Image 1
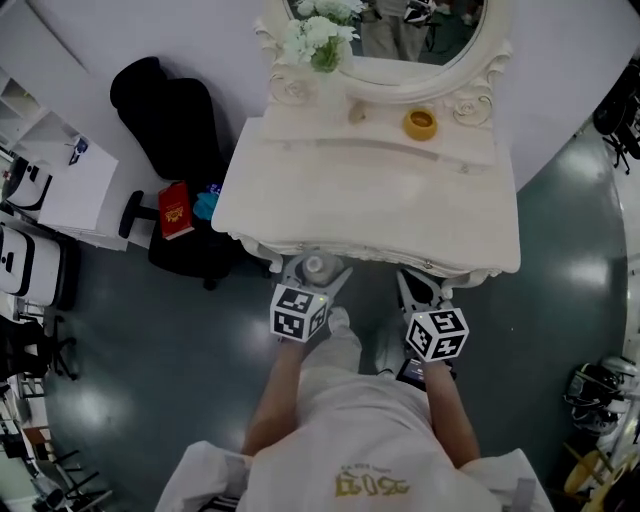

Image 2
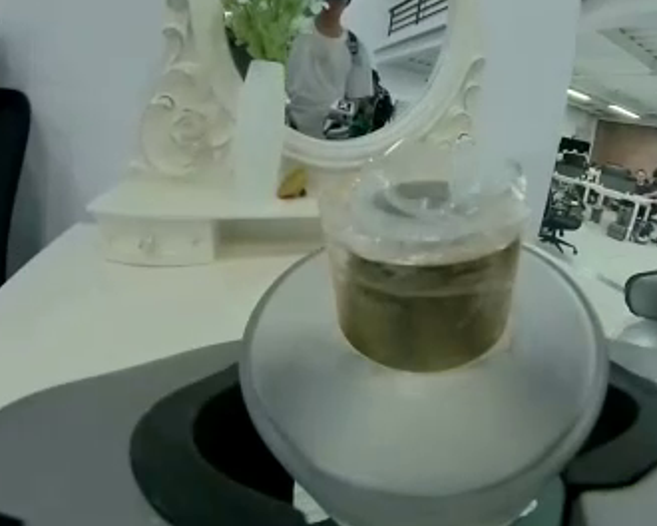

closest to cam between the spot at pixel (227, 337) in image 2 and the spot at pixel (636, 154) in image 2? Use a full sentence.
Comparing the spot at pixel (227, 337) in image 2 with the spot at pixel (636, 154) in image 2, the nearer to the camera is the spot at pixel (227, 337) in image 2.
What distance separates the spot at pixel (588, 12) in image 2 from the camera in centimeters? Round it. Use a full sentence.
Relative to the camera, the spot at pixel (588, 12) in image 2 sits at a depth of 145cm.
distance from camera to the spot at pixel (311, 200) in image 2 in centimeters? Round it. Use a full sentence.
The estimated depth of the spot at pixel (311, 200) in image 2 from the camera is 51cm.
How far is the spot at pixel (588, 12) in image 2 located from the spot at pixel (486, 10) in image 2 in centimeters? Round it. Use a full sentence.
The spot at pixel (588, 12) in image 2 and the spot at pixel (486, 10) in image 2 are 284cm apart.
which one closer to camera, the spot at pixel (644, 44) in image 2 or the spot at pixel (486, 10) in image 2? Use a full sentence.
Between the spot at pixel (644, 44) in image 2 and the spot at pixel (486, 10) in image 2, the one more in the foreground is the spot at pixel (486, 10) in image 2.
